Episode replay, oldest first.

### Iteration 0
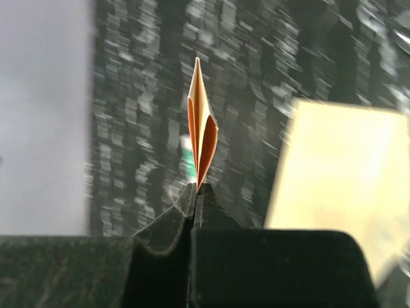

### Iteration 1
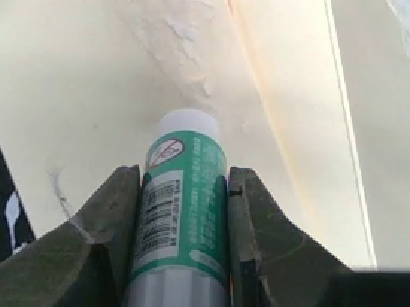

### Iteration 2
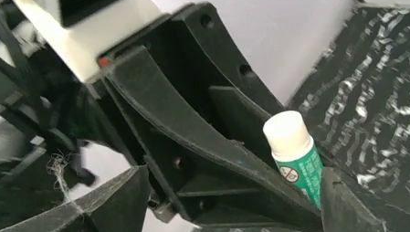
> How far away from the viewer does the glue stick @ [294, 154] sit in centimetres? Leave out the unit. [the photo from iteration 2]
16.7
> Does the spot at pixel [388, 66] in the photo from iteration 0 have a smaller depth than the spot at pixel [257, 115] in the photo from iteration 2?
No.
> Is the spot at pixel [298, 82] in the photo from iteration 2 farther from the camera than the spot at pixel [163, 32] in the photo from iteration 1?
Yes.
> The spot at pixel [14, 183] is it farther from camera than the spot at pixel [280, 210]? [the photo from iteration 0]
Yes.
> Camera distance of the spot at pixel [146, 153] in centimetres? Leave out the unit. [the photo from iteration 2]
19.9
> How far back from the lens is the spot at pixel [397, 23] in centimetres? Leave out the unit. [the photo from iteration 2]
70.9
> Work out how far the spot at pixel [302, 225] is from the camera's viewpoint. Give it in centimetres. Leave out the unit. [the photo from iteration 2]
18.0
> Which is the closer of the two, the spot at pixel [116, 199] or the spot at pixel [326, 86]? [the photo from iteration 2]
spot at pixel [116, 199]
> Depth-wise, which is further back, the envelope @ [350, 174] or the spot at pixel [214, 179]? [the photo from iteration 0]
spot at pixel [214, 179]
